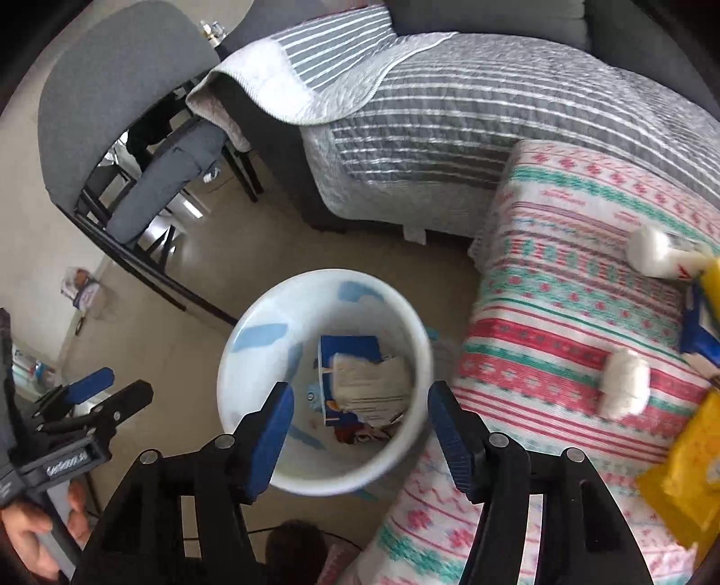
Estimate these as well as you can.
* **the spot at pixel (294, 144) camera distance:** 45 centimetres
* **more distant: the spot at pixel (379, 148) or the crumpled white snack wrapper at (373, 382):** the spot at pixel (379, 148)
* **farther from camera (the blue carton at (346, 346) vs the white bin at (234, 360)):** the blue carton
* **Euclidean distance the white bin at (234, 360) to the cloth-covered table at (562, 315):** 27 centimetres
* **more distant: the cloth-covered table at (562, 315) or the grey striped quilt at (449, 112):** the grey striped quilt
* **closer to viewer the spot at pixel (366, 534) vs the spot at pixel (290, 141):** the spot at pixel (366, 534)
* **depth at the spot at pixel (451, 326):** 51 centimetres
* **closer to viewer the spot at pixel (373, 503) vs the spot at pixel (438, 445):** the spot at pixel (438, 445)
